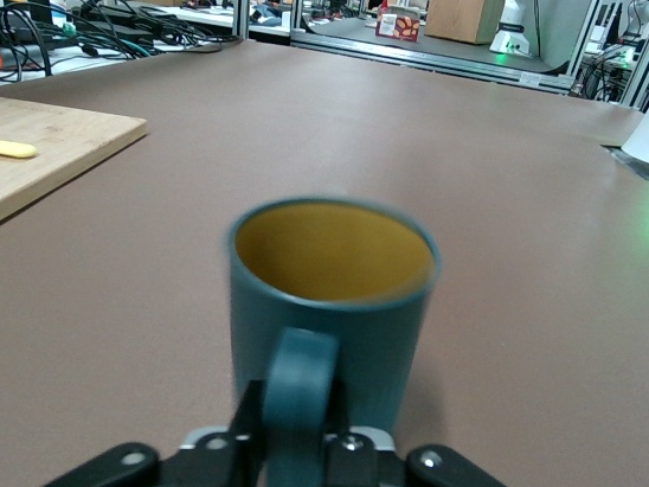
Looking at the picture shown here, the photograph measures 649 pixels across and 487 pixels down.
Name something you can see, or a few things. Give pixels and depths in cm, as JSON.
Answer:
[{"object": "loop handle", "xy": [301, 388], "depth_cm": 13.0}]

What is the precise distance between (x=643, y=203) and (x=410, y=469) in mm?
566

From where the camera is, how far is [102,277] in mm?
282

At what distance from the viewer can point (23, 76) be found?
0.677m

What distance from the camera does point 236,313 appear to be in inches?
6.50

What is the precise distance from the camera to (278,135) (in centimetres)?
58.6

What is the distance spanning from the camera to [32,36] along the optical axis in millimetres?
766

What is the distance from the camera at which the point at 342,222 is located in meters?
0.201

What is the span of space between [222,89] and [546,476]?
2.357 feet

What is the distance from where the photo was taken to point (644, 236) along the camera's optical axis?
445mm

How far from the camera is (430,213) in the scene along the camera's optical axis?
1.411ft

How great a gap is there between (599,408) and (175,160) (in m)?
0.410

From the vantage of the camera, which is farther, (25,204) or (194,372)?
(25,204)

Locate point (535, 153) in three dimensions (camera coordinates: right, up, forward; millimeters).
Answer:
(311, 133, 671)

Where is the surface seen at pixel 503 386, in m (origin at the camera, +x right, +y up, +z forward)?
(0.095, -0.076, 0.244)

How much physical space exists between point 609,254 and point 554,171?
234 millimetres

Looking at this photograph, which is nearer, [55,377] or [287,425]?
[287,425]
